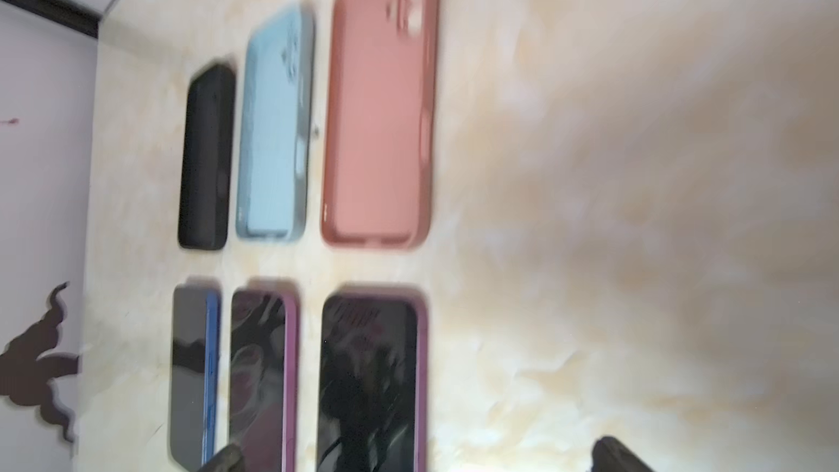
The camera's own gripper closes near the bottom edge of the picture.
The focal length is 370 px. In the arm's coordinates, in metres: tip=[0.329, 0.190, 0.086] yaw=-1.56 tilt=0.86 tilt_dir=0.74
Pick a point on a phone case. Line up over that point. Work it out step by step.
Phone case: at (384, 13)
Going straight down, the gripper lands at: (519, 401)
Offset right in the picture ≈ -0.069 m
Offset up in the picture ≈ 0.192 m
Picture right, in the arm's axes = (cos(yaw), sin(yaw)) = (cos(-1.56), sin(-1.56)) = (0.011, -1.000)
Picture up, in the arm's axes = (-sin(yaw), cos(yaw)) = (1.000, 0.011)
Move = offset right · picture right + offset up · picture up = -0.069 · (0.011, -1.000) + 0.192 · (1.000, 0.011) = (0.191, 0.071) m
Target = tip + move = (0.329, 0.190) + (0.191, 0.071) = (0.520, 0.261) m
Distance to move = √(0.191² + 0.071²) = 0.204 m
Lined up before moving (within 0.02 m)? 0.204 ≥ 0.02, so no
